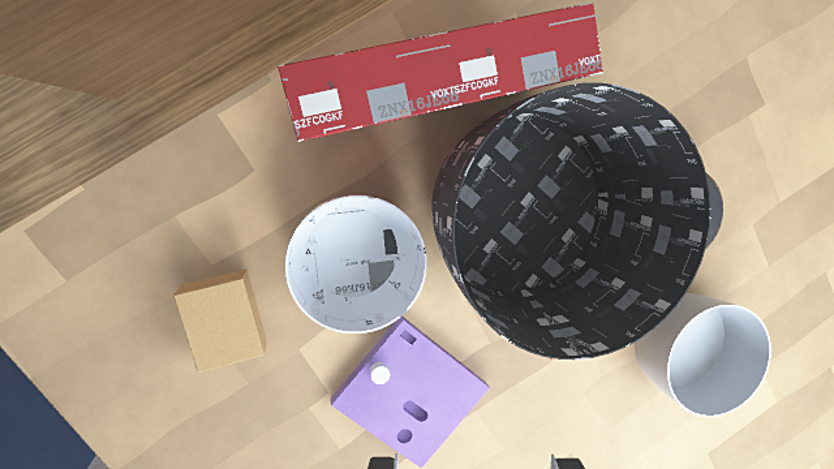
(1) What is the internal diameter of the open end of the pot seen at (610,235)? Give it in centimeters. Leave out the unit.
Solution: 18.3
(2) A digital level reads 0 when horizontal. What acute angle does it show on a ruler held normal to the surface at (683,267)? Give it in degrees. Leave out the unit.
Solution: 2
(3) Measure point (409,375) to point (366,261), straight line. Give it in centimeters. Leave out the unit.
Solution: 10.7
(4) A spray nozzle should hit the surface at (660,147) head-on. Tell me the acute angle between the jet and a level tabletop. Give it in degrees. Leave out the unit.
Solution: 5
